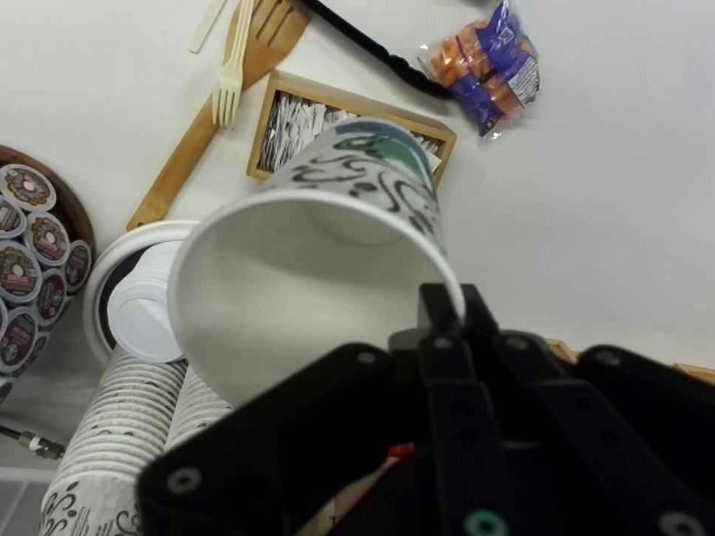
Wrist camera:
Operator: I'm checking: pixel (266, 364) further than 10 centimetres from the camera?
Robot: Yes
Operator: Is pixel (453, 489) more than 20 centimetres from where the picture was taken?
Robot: No
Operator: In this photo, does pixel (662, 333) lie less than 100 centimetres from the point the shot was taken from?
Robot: Yes
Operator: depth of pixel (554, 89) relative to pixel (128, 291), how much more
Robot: 9 centimetres
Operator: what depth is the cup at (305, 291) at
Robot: 22 centimetres
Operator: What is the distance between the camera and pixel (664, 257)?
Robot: 65 centimetres
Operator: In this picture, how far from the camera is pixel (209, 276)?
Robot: 18 centimetres
